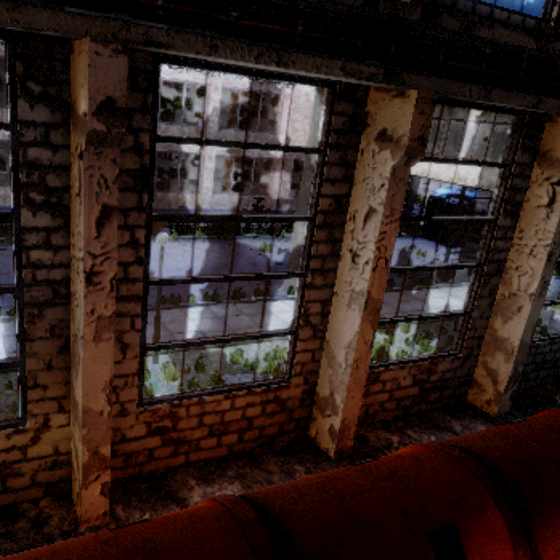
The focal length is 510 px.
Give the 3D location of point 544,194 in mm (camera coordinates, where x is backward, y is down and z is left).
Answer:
(-10755, -1675, -5187)

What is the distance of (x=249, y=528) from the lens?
4.82 meters

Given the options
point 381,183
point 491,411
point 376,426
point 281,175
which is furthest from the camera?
point 281,175

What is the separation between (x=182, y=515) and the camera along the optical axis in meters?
5.03

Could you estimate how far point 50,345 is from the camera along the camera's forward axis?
6.84 meters

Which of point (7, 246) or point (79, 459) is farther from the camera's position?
point (7, 246)

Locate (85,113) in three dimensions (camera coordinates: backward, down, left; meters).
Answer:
(-5.37, -1.79, 2.09)

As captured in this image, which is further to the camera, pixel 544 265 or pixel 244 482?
pixel 544 265

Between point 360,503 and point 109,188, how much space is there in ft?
14.6

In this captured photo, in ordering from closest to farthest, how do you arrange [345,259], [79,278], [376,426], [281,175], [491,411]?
1. [79,278]
2. [345,259]
3. [376,426]
4. [491,411]
5. [281,175]

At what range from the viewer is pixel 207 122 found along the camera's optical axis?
2702cm

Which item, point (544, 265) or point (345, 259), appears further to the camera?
point (544, 265)

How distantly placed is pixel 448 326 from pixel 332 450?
1068 cm

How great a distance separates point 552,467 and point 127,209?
254 inches

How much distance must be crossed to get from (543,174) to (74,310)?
927 cm

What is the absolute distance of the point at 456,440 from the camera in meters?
7.19

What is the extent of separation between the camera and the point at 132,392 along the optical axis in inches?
305

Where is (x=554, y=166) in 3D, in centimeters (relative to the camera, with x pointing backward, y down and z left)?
(-1057, -220, -527)

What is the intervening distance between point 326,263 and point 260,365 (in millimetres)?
5713

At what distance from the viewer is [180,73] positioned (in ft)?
84.1

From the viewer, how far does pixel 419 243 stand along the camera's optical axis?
32.4m

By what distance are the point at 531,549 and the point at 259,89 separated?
26.2 m

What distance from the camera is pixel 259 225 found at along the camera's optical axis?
30.5 metres
